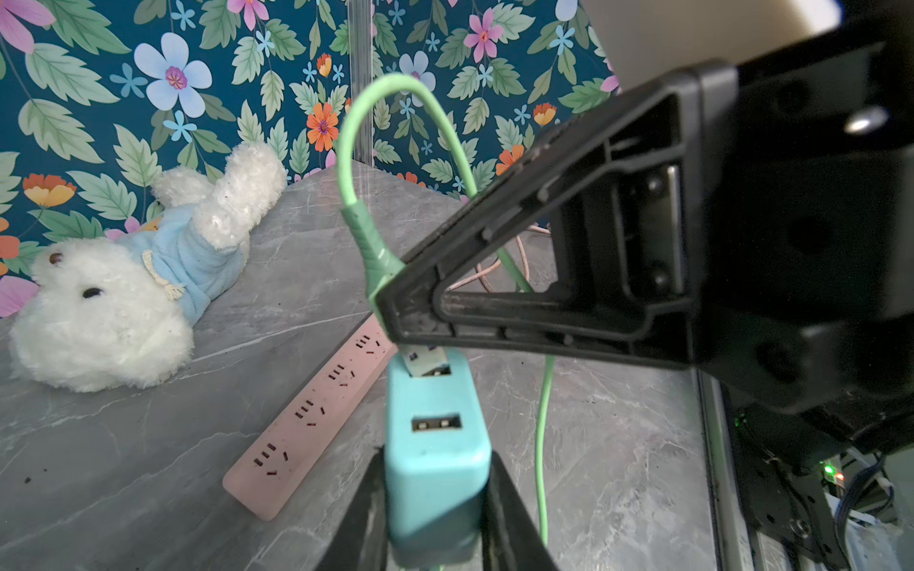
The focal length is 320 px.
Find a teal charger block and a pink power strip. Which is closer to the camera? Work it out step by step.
Teal charger block: pixel (439, 447), depth ≈ 7.3 cm
Pink power strip: pixel (268, 472), depth ≈ 24.9 cm
Comparison: 7.3 < 24.9
Closer: teal charger block
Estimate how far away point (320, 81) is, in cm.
60.1
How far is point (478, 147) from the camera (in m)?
0.64
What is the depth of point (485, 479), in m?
0.07
